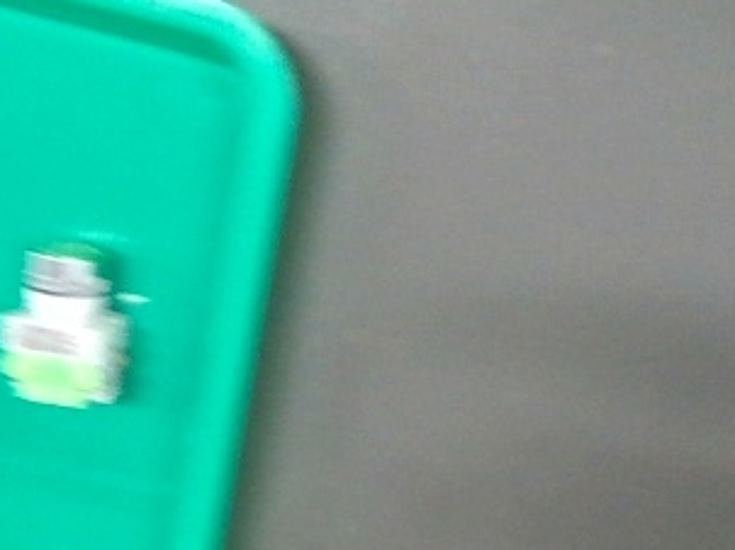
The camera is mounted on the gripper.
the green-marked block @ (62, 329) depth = 39 centimetres.
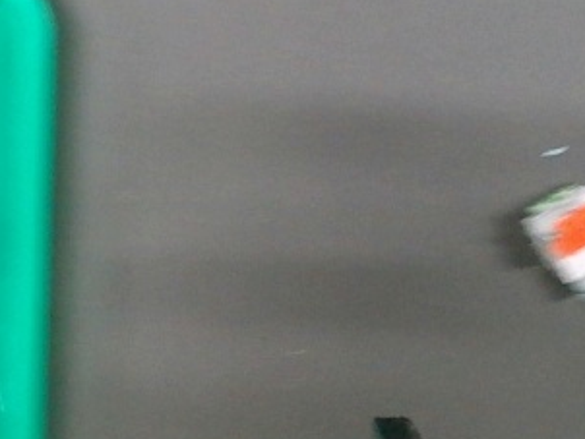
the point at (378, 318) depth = 43 centimetres.
